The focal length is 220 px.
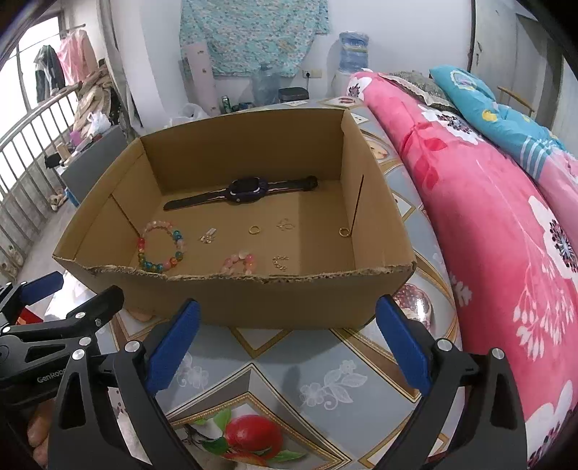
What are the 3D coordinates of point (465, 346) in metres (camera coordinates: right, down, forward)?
(0.221, 0.134, 0.186)

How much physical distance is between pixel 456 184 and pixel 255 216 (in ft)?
1.012

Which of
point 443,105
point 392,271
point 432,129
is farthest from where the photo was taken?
point 443,105

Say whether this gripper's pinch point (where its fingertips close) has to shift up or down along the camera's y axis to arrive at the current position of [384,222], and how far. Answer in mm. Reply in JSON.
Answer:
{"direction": "up", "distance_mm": 47}

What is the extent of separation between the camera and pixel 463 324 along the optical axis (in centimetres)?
20.2

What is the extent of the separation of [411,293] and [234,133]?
0.283 metres

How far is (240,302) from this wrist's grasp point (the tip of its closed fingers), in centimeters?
3.1

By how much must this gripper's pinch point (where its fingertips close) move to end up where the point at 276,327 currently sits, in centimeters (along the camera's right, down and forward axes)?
(-1.1, 4.2, 5.8)

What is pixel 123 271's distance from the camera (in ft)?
0.364

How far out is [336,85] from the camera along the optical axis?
1689mm

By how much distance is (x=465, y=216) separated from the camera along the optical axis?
23.5cm

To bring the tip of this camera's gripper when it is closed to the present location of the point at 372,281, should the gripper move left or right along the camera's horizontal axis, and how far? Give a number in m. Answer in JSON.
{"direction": "right", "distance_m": 0.043}

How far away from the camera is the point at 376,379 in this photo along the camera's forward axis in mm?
157

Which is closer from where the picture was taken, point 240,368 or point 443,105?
point 240,368

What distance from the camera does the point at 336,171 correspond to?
303mm

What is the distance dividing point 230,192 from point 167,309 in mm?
181

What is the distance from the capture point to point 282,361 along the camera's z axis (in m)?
0.176

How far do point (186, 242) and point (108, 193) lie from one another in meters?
0.125

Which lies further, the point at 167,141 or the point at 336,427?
the point at 167,141

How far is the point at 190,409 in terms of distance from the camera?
0.476 ft

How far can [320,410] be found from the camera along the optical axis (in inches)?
5.73

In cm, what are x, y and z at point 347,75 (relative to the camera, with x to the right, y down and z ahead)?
(50.8, -138.8, 147.0)

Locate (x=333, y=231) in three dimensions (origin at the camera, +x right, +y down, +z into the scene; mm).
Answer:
(54, -9, 259)

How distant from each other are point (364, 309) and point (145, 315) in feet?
0.748

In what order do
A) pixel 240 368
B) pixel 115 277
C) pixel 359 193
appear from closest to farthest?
pixel 115 277 < pixel 240 368 < pixel 359 193

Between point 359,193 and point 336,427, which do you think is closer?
point 336,427

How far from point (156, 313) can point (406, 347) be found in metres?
0.222
